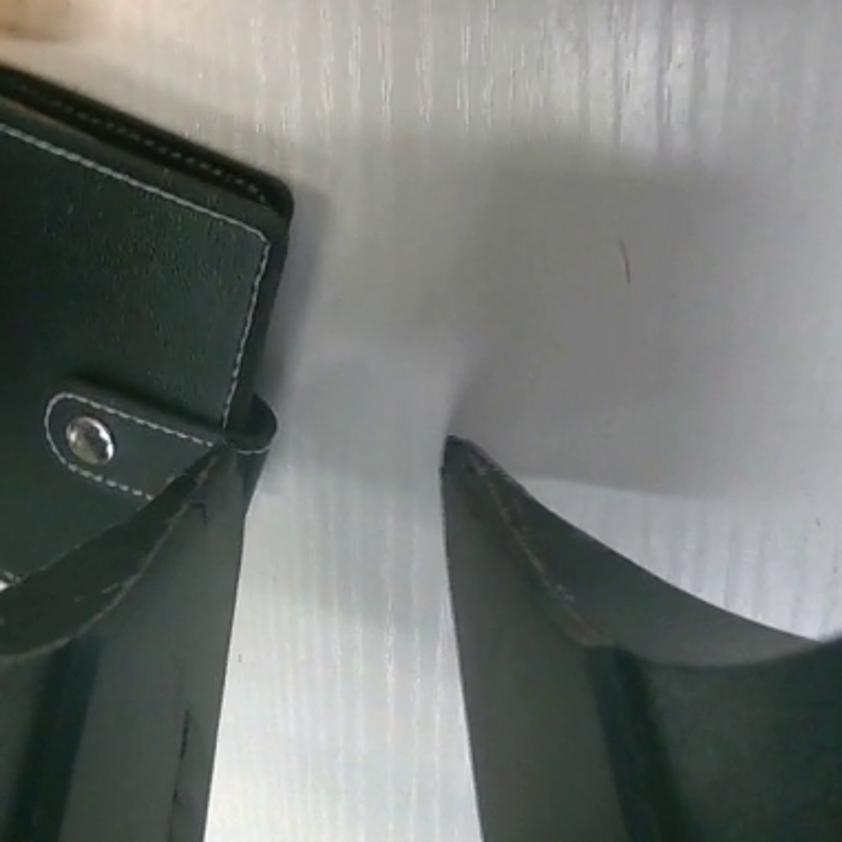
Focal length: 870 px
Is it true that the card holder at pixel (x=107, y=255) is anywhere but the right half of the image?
yes

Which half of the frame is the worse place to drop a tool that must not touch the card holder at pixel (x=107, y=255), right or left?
left

